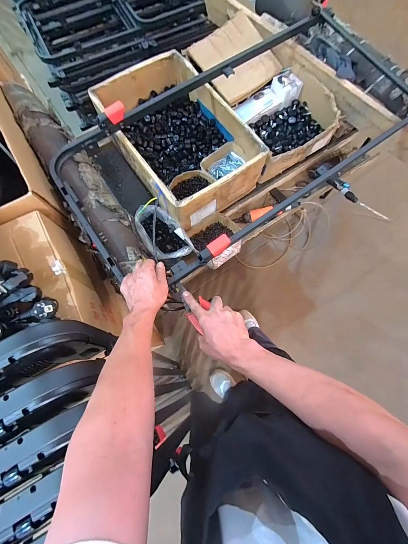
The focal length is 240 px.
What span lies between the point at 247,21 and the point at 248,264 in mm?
1073

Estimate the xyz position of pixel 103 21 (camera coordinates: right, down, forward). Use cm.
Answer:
(-63.7, -158.4, 150.0)

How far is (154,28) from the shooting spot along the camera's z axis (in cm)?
125.1

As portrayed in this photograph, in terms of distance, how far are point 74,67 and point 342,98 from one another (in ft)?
4.151

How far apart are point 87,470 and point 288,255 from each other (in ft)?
4.535

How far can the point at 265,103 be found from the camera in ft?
2.938

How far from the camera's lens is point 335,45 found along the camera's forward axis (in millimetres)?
828

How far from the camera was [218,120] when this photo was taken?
0.839 m

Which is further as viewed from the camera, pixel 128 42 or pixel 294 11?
pixel 128 42

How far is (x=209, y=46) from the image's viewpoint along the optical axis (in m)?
0.893

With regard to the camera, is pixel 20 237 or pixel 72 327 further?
pixel 20 237

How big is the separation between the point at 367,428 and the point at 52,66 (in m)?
1.779

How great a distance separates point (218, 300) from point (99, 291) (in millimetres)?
390

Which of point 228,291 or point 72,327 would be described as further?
point 228,291

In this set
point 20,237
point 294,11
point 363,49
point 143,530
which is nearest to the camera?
point 143,530

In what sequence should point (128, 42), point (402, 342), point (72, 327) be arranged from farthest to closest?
point (402, 342)
point (128, 42)
point (72, 327)

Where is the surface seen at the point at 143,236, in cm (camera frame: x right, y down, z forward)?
(-18.6, -10.8, 72.7)

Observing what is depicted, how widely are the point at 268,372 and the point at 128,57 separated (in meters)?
1.679

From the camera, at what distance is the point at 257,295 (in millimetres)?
1464

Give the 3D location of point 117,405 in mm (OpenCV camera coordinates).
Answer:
(-112, 172, 306)

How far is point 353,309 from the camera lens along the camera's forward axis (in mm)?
1445

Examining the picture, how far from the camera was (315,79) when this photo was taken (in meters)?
0.850

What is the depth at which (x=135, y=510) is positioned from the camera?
0.231 m
